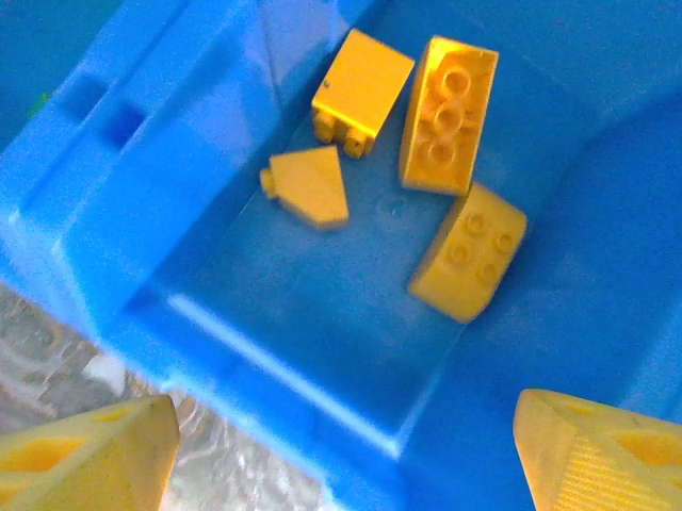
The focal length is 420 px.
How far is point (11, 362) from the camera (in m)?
0.196
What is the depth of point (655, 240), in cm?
12.7
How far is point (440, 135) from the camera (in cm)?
18.4
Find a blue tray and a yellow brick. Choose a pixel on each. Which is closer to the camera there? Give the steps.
Blue tray: pixel (141, 231), depth ~ 12.5 cm
Yellow brick: pixel (455, 73), depth ~ 17.9 cm
Comparison: 12.5 < 17.9
Closer to the camera: blue tray
